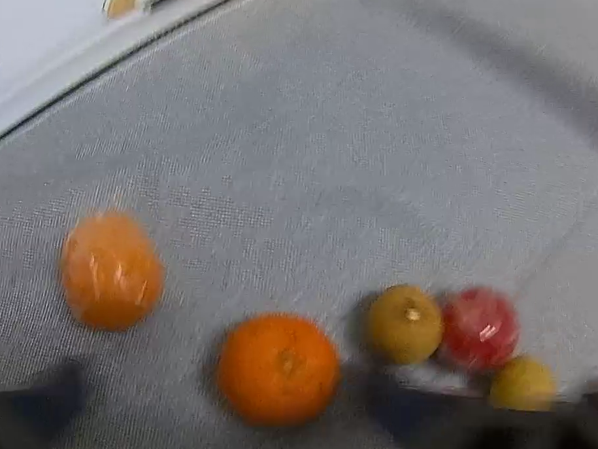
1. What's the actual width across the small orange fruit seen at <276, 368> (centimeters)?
For the small orange fruit seen at <276, 368>, the width is 3.6 cm.
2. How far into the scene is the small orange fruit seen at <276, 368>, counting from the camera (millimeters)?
In camera coordinates, the small orange fruit seen at <276, 368> has a depth of 134 mm.
